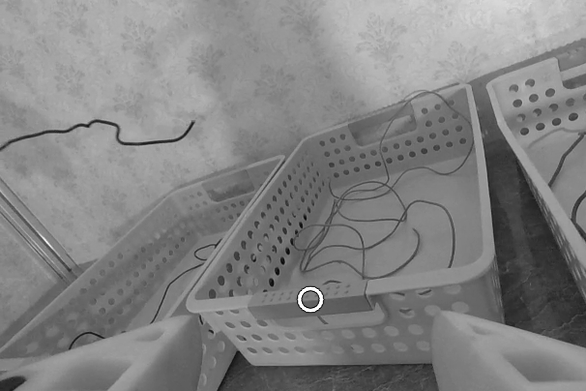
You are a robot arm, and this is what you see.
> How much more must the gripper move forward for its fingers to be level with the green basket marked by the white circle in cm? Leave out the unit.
9.5
